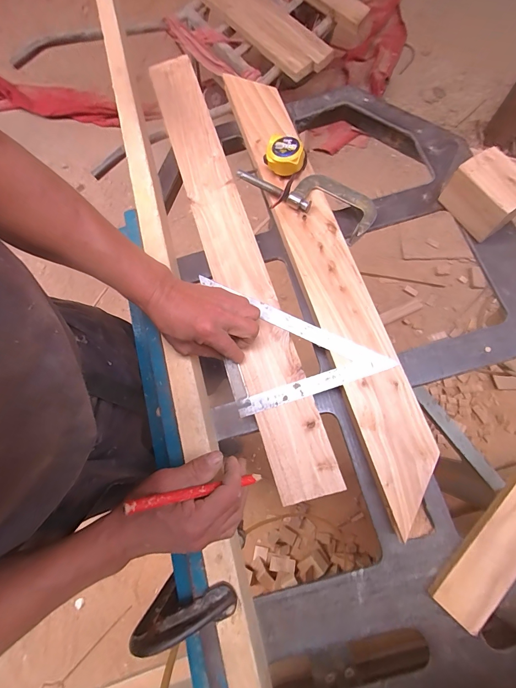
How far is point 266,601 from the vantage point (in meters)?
0.377

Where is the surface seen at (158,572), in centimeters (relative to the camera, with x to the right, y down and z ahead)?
(-34.7, 80.0, 108.7)

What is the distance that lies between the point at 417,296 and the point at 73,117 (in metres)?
2.192

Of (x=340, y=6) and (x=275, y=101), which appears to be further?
(x=340, y=6)

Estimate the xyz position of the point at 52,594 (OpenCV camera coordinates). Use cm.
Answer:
(-17.9, 21.7, 27.1)

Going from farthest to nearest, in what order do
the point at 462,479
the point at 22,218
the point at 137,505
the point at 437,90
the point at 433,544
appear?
the point at 437,90
the point at 462,479
the point at 433,544
the point at 22,218
the point at 137,505

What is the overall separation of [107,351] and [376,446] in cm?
40.5

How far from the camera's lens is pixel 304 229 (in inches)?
18.18

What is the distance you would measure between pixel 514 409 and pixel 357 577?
1.090m

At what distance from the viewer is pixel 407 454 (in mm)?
364

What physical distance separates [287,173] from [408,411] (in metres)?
0.388

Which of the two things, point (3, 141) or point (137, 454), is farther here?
point (137, 454)

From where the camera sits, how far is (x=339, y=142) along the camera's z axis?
163.4cm

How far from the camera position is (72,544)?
0.916ft

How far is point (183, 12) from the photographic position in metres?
1.446

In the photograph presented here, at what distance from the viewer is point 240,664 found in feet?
1.065

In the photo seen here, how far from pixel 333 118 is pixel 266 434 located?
61.4cm

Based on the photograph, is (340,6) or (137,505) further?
(340,6)

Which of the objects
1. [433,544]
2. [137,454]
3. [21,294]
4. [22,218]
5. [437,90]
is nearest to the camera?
[21,294]

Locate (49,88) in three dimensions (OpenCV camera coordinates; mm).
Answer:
(-1277, -1570, 1895)

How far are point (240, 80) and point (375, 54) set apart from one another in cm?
183.7

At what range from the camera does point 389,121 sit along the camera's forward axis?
54.4 cm

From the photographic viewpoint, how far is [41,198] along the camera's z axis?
0.292 m
